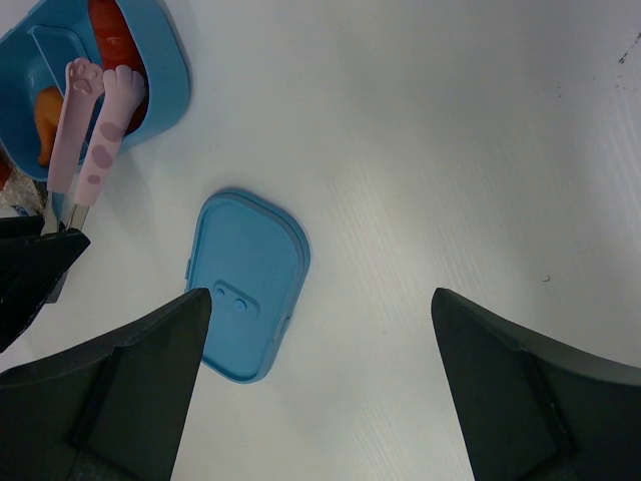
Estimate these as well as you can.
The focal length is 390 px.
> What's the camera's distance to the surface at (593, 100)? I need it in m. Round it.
The camera is 0.19 m from the surface at (593, 100).
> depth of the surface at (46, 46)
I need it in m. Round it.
About 0.29 m from the camera.
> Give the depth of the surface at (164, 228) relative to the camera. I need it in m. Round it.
Maybe 0.35 m.
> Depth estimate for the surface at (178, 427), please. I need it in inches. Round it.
5 in, roughly.
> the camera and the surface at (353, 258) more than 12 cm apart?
Yes.
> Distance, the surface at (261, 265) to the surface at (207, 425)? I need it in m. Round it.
I'd say 0.24 m.
